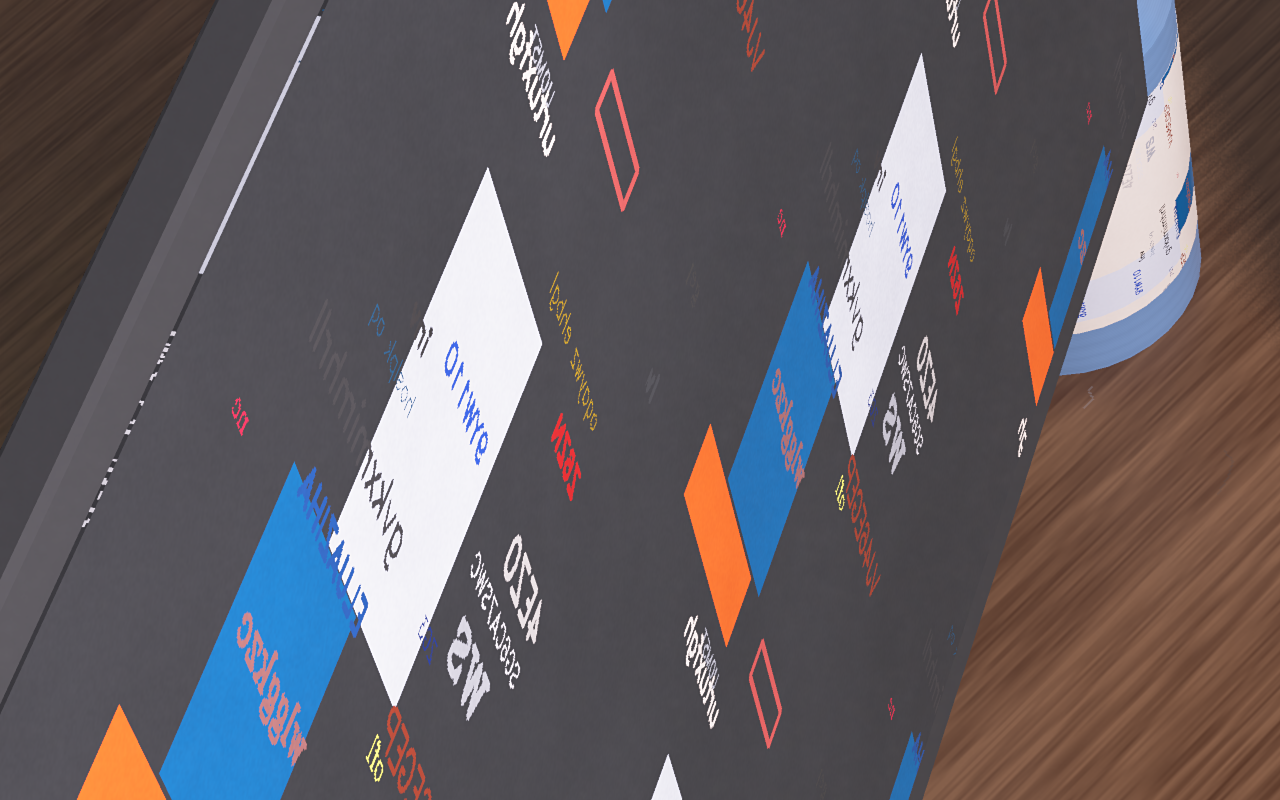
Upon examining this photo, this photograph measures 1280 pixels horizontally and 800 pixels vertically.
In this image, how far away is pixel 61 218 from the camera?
1.072 meters

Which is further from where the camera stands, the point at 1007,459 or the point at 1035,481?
the point at 1035,481

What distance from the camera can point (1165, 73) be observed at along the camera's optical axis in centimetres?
93.6

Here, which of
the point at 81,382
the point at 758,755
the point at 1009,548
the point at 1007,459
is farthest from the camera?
the point at 1009,548

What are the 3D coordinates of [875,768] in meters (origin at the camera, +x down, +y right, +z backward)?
(0.065, 0.042, -0.772)

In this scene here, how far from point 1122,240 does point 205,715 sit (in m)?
0.504

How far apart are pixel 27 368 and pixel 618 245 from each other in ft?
1.553

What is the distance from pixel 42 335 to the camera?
1051mm

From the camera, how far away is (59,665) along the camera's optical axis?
1.471 ft

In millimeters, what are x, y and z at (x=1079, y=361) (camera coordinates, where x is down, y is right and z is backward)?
(-9, 100, -989)

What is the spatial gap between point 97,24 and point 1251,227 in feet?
0.989

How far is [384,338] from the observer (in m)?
0.519

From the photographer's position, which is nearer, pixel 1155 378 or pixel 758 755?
pixel 758 755

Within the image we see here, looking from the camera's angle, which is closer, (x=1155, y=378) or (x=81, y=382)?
(x=81, y=382)

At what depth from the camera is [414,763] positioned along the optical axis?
551mm

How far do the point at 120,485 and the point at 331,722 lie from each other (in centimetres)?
7.5

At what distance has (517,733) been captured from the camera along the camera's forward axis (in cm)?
58.7

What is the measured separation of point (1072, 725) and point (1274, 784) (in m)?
0.046

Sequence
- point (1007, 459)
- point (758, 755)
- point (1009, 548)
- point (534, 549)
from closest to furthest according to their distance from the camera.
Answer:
point (534, 549) → point (758, 755) → point (1007, 459) → point (1009, 548)

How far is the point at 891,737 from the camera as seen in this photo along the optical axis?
779 millimetres

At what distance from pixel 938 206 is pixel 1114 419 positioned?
0.241m

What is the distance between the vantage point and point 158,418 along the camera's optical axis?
462 millimetres

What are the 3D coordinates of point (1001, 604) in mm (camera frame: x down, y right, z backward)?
(45, 79, -959)
